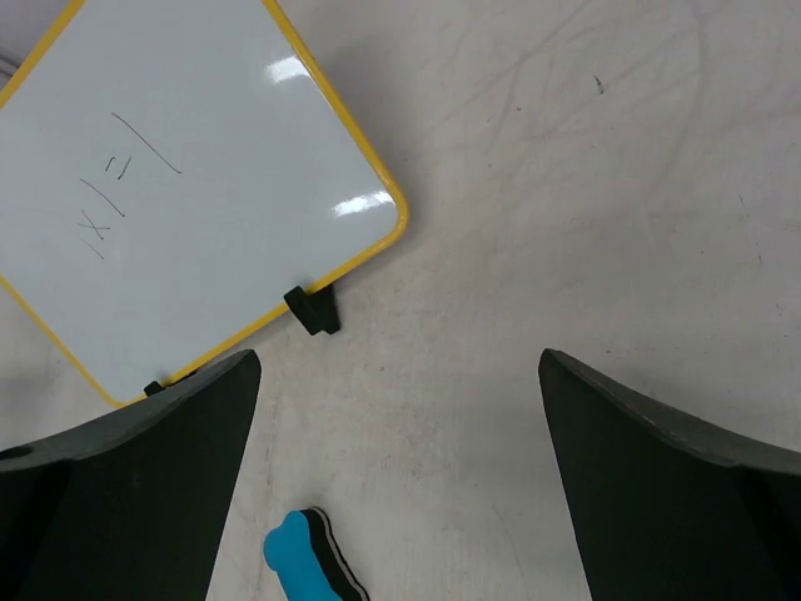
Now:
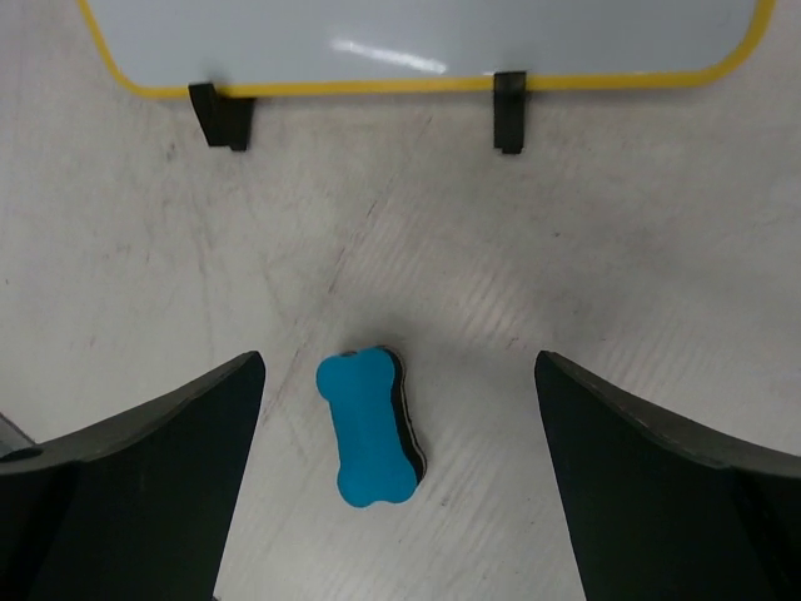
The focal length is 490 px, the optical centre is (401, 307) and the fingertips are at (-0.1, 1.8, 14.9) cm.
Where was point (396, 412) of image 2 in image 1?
[321, 559]
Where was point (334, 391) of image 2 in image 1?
[278, 560]
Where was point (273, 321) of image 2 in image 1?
[241, 526]
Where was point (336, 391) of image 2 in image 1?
[279, 559]
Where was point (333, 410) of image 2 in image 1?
[281, 578]
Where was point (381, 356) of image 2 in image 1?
[298, 516]
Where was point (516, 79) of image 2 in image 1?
[299, 292]
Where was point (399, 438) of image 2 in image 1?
[329, 582]
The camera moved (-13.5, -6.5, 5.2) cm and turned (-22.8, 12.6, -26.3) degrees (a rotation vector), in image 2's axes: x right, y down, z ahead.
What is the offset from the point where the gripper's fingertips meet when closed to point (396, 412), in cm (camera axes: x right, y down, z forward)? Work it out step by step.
In image 1: (321, 559)
Lens distortion: small
With the camera's turn undone = (321, 559) rotated by (22.8, -12.6, 26.3) degrees = (160, 278)
Disparity in x = 160 - 396 = -236 px
Pixels from centre = 160 - 401 = -241 px
Depth = (focal length * move right - pixels from centre * move ahead) / disparity = (490 * (-13.5) - (-241) * 5.2) / (-236) = (-6615 - (-1253.2)) / (-236) = -5361.8 / (-236) = 22.7 cm
Right of the camera = (x - centre x) * depth / focal length = (396 - 401) * 22.7 / 490 = -0.2 cm
Down from the camera = (y - centre y) * depth / focal length = (412 - 307) * 22.7 / 490 = 4.9 cm
From the fingertips = (right, down, depth) - fingertips = (-0.2, 4.9, 22.7) - (-0.1, 1.8, 14.9) = (-0.1, 3.1, 7.8) cm
If I closed now, would that point be between the fingertips? no
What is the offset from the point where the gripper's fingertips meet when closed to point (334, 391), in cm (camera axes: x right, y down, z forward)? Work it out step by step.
In image 1: (278, 560)
Lens distortion: small
With the camera's turn undone = (278, 560) rotated by (22.8, -12.6, 26.3) degrees = (115, 262)
Disparity in x = 115 - 334 = -219 px
Pixels from centre = 115 - 401 = -286 px
Depth = (focal length * move right - pixels from centre * move ahead) / disparity = (490 * (-13.5) - (-286) * 5.2) / (-219) = (-6615 - (-1487.2)) / (-219) = -5127.8 / (-219) = 23.4 cm
Right of the camera = (x - centre x) * depth / focal length = (334 - 401) * 23.4 / 490 = -3.2 cm
Down from the camera = (y - centre y) * depth / focal length = (391 - 307) * 23.4 / 490 = 4.0 cm
From the fingertips = (right, down, depth) - fingertips = (-3.2, 4.0, 23.4) - (-0.1, 1.8, 14.9) = (-3.1, 2.2, 8.5) cm
If I closed now, would that point be between the fingertips? no
